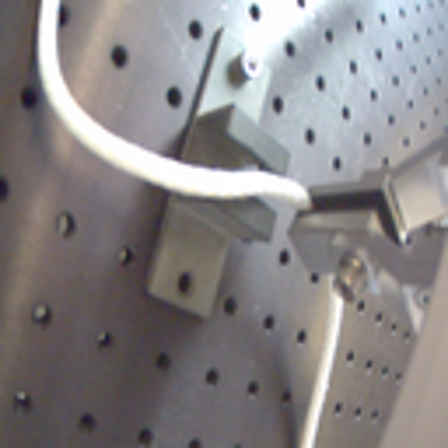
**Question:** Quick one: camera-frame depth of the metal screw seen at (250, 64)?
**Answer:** 15.3 cm.

